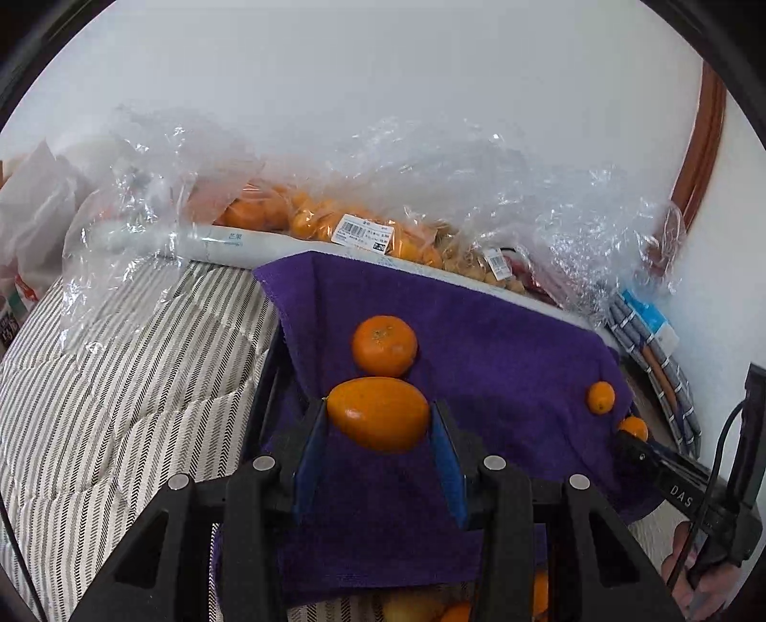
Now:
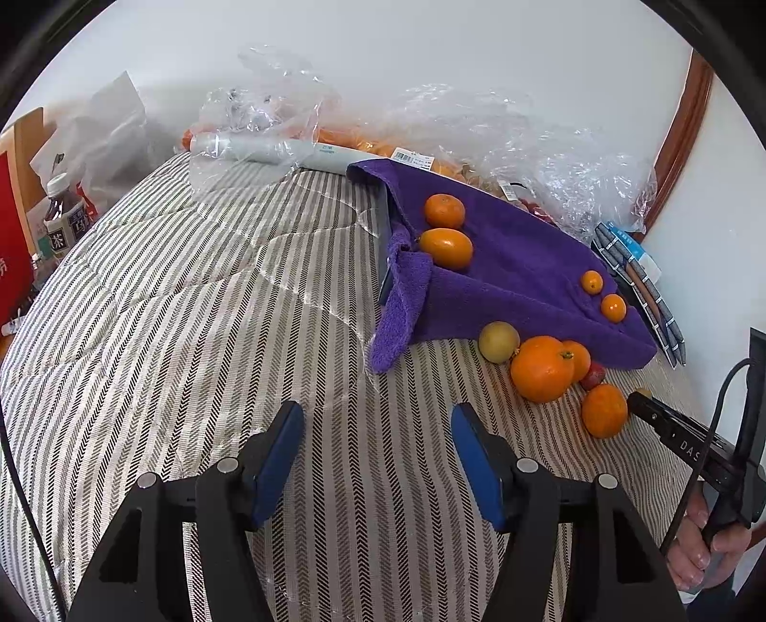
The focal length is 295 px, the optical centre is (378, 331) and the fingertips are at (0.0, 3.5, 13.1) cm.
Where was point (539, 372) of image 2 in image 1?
out of view
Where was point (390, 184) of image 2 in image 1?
[285, 322]
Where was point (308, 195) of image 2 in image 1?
[198, 325]
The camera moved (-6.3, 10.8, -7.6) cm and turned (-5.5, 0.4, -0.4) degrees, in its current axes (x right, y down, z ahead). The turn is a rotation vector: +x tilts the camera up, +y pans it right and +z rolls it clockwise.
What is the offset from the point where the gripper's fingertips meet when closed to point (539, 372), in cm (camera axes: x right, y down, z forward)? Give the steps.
Match in image 1: out of view, so can't triangulate
Depth by eye ≈ 14.9 cm
Right of the camera ≈ 9.2 cm
Down from the camera ≈ 2.3 cm
Offset = (right, down, depth) - fingertips = (9.2, 2.3, 14.9) - (0.0, 3.5, 13.1) = (9.2, -1.2, 1.8) cm
Between the fingers? no
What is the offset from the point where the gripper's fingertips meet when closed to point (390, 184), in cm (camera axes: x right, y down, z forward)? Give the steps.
Match in image 1: (285, 322)
Lens distortion: too large to triangulate
Depth by eye ≈ 23.5 cm
Right of the camera ≈ 1.1 cm
Down from the camera ≈ -12.8 cm
Offset = (right, down, depth) - fingertips = (1.1, -12.8, 23.5) - (0.0, 3.5, 13.1) = (1.1, -16.3, 10.4) cm
Between the fingers? no
